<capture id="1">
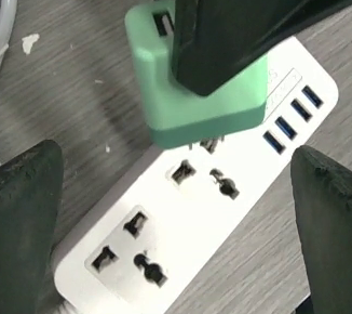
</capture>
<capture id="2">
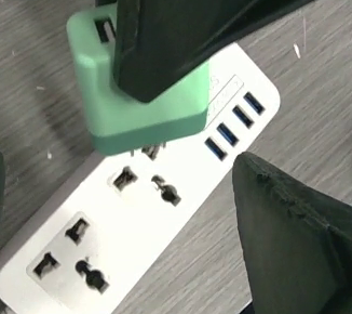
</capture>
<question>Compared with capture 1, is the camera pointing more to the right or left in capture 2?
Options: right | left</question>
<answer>right</answer>
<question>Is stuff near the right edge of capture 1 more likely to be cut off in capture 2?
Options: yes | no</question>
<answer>no</answer>
